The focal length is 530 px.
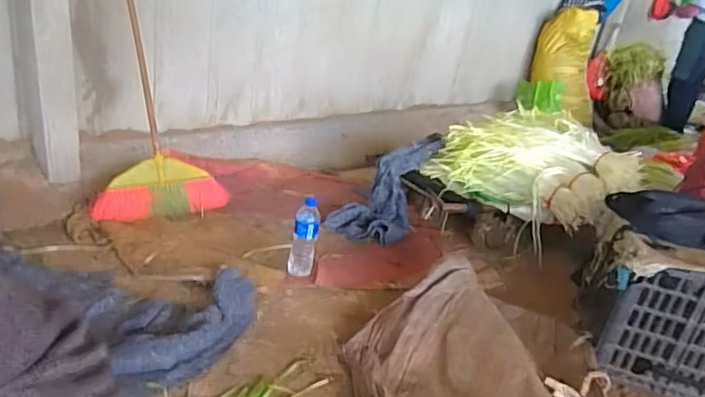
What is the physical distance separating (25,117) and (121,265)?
644 mm

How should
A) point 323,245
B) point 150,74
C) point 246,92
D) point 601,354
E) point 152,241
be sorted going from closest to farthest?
1. point 601,354
2. point 152,241
3. point 323,245
4. point 150,74
5. point 246,92

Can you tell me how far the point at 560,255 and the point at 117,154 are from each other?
4.912 feet

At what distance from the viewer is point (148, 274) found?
50.06 inches

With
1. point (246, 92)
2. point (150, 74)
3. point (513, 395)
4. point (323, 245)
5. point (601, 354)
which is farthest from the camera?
point (246, 92)

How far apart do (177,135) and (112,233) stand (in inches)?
27.96

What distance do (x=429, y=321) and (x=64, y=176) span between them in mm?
1155

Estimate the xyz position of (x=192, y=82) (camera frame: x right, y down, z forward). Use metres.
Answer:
(-0.618, -0.440, 2.005)

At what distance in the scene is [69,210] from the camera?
4.864ft

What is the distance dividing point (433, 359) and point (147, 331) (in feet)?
1.954

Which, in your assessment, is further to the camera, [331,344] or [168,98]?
[168,98]

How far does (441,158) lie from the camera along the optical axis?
6.226ft

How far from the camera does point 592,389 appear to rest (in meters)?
1.115

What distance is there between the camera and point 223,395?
921 millimetres

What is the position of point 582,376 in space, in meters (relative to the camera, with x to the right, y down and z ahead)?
(0.477, 0.376, 1.132)

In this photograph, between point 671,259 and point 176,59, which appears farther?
point 176,59

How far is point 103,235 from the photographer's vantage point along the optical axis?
1377 millimetres

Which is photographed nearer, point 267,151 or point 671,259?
point 671,259

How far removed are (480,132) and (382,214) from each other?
438 millimetres

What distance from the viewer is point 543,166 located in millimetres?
1759

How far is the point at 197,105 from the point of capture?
6.729 feet

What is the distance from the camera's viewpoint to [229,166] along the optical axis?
1.989 m

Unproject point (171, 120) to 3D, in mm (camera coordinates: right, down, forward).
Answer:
(-705, -297, 2004)
